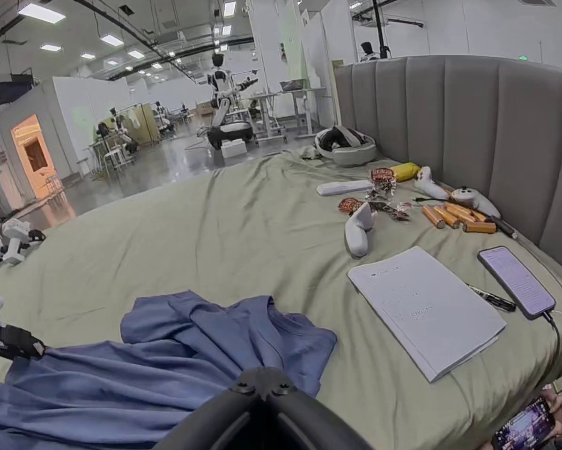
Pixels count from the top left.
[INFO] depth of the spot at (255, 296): 40.4 cm.
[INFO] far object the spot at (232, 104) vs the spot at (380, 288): The spot at (232, 104).
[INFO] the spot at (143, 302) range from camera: 39.6 cm.
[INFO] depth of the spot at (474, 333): 26.8 cm.
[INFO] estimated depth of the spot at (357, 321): 33.4 cm.
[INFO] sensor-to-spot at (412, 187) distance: 67.9 cm.
